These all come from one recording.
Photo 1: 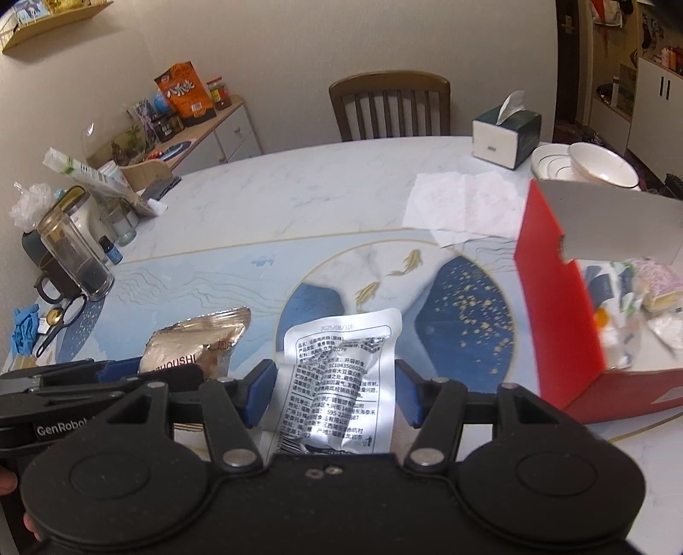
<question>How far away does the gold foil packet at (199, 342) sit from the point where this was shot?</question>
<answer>195 mm.</answer>
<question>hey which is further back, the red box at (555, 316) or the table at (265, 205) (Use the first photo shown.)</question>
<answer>The table.</answer>
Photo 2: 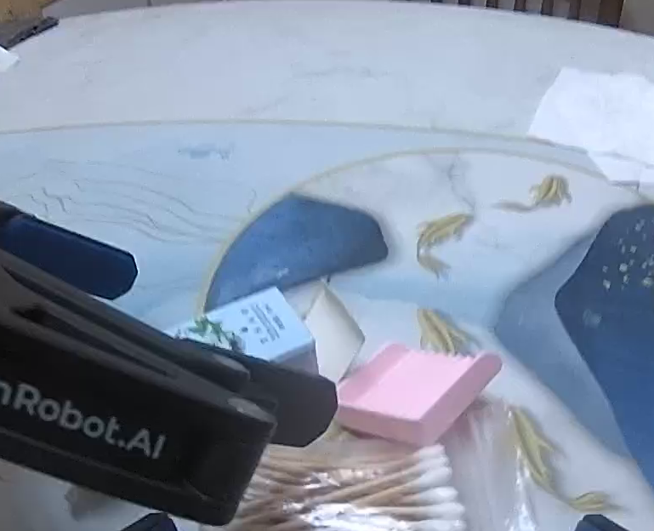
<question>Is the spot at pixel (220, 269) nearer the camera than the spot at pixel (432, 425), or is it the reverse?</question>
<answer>The spot at pixel (432, 425).</answer>
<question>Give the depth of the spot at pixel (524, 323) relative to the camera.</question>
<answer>238 mm.</answer>
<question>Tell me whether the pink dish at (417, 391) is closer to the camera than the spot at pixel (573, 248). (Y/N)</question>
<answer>Y.</answer>
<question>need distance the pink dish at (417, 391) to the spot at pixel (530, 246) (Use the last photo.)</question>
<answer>122 mm.</answer>
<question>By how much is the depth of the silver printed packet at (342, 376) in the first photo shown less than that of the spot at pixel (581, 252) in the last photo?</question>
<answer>131 mm.</answer>
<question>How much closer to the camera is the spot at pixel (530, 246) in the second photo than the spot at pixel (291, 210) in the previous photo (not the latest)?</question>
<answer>205 mm.</answer>
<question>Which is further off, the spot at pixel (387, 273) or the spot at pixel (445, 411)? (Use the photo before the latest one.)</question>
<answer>The spot at pixel (387, 273).</answer>
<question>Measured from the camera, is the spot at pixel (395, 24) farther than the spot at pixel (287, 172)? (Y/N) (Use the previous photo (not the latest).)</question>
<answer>Y.</answer>
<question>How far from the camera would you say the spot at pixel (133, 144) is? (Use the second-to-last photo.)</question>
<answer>812 mm.</answer>
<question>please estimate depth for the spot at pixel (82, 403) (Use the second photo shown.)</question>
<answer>85 mm.</answer>
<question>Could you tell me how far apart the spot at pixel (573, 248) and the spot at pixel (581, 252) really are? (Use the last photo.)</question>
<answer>4 mm.</answer>
